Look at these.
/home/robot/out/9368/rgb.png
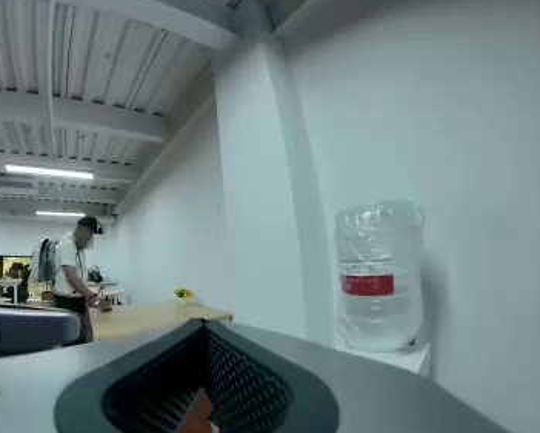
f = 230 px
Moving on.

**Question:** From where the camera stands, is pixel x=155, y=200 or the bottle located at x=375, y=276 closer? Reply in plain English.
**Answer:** The bottle located at x=375, y=276 sits closer.

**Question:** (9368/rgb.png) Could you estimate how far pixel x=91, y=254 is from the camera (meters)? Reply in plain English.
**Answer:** 3.7 meters.

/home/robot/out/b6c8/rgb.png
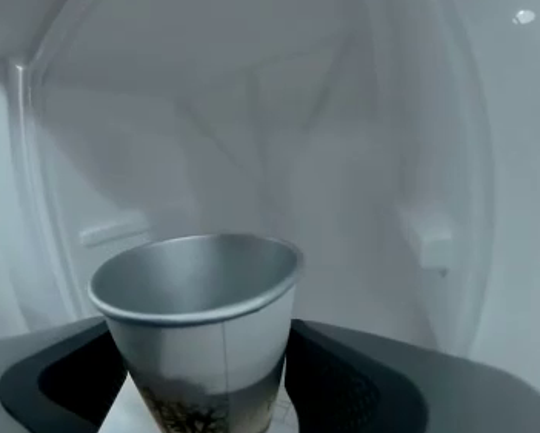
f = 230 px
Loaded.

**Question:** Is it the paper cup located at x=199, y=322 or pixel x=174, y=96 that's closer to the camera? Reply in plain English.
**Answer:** It's the paper cup located at x=199, y=322.

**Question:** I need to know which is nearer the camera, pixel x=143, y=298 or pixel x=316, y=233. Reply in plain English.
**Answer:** That's pixel x=143, y=298.

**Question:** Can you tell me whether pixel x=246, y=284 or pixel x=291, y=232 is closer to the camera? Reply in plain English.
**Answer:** Pixel x=246, y=284 is nearer the lens.

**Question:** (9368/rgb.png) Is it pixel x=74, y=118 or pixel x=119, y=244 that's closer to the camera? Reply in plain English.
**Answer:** Pixel x=74, y=118 is nearer the lens.

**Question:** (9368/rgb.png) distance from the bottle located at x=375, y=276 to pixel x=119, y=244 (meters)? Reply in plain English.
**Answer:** They're about 4.7 meters apart.

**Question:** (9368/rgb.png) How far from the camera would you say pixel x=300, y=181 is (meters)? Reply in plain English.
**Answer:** 1.1 meters from the camera.

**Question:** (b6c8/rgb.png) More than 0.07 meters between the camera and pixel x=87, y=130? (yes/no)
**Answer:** yes

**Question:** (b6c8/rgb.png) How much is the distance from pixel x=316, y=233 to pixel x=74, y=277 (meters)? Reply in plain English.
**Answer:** The distance is about 0.2 meters.

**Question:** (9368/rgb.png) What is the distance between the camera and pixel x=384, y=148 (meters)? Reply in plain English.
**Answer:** It's roughly 1.0 meters from the lens.

